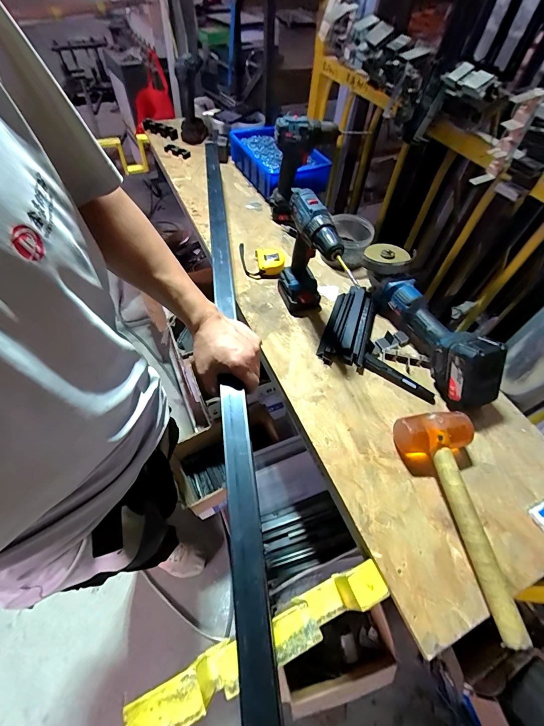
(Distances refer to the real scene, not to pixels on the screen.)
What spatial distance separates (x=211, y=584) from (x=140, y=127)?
8.358 feet

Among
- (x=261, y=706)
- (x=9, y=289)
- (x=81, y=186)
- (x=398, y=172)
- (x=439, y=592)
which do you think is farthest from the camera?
(x=398, y=172)

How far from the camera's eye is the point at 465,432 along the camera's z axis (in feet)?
1.601

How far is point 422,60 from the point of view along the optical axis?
2.371ft

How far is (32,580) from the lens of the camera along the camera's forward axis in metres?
0.364

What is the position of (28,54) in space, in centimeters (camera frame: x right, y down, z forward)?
(-19.5, -24.7, 25.3)

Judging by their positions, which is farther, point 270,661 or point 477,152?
point 477,152

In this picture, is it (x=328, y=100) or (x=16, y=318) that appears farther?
(x=328, y=100)

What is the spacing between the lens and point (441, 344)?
0.545 m

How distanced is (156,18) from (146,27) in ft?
0.721

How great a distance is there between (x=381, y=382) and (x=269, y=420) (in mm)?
590

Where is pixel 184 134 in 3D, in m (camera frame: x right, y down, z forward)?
(-0.326, -0.847, 1.171)

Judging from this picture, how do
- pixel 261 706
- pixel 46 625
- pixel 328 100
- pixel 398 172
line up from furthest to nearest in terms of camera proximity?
1. pixel 398 172
2. pixel 328 100
3. pixel 46 625
4. pixel 261 706

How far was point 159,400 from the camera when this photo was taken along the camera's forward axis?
40.9 centimetres

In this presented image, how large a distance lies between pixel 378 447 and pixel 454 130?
0.743m

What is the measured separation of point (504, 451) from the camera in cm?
52.5

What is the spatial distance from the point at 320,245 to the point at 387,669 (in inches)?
44.13

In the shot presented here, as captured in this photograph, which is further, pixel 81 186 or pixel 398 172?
pixel 398 172

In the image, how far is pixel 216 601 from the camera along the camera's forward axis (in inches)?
44.00

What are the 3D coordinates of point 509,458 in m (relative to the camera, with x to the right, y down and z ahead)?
(0.391, 0.157, 0.518)

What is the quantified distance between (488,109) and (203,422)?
4.088 ft

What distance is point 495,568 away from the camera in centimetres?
39.8

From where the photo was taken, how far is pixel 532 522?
18.22 inches
